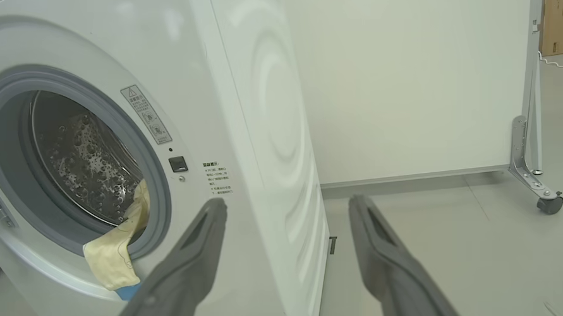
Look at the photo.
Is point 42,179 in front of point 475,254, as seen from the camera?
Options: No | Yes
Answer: Yes
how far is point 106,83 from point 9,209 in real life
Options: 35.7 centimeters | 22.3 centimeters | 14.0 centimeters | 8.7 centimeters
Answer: 35.7 centimeters
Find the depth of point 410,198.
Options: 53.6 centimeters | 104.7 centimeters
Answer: 104.7 centimeters
